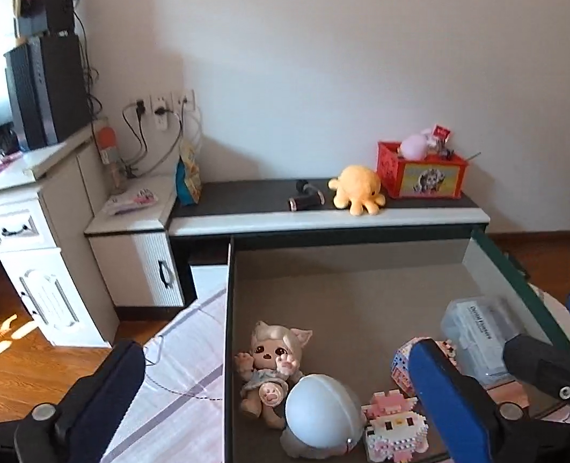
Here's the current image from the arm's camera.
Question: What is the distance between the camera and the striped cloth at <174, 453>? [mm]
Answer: 187 mm.

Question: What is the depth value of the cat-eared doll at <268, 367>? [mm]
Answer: 214 mm.

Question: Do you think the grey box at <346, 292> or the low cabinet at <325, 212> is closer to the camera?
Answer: The grey box.

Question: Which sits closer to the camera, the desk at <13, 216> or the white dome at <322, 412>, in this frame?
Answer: The white dome.

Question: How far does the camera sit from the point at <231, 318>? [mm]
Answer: 242 mm.

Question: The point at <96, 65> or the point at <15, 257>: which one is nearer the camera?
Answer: The point at <15, 257>.

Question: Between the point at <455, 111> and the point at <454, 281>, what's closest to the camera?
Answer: The point at <454, 281>.

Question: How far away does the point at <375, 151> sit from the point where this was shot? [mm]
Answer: 1354 mm.

